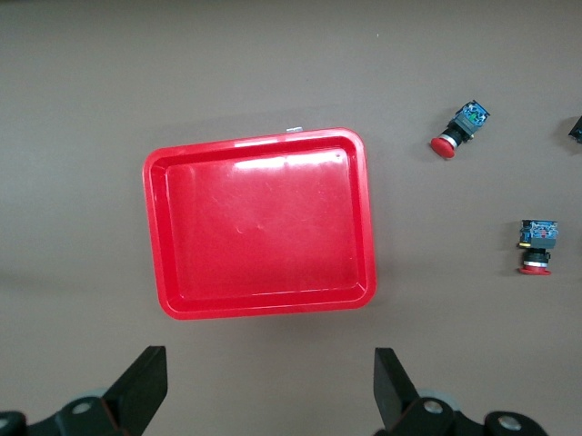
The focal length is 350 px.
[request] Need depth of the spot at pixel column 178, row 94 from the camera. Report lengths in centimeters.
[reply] 54.1 cm
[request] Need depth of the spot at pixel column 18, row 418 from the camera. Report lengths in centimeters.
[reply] 9.9 cm
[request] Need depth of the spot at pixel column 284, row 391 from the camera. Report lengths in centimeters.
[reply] 58.0 cm
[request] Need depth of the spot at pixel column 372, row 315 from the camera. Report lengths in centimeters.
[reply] 55.4 cm
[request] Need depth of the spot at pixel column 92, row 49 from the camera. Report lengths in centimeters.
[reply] 54.5 cm
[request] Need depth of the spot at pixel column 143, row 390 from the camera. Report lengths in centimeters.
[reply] 12.8 cm
